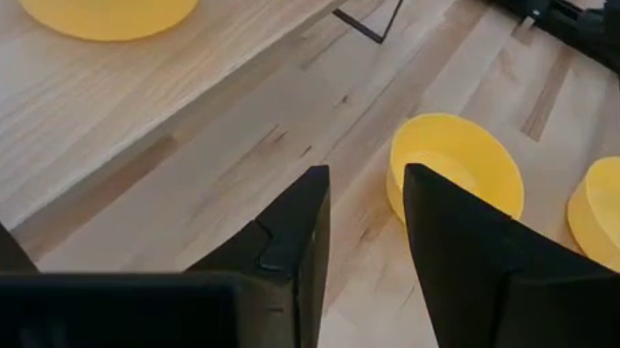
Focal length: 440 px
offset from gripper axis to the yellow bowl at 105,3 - Left by 0.119 m / up by 0.032 m.
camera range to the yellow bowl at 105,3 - 0.210 m.
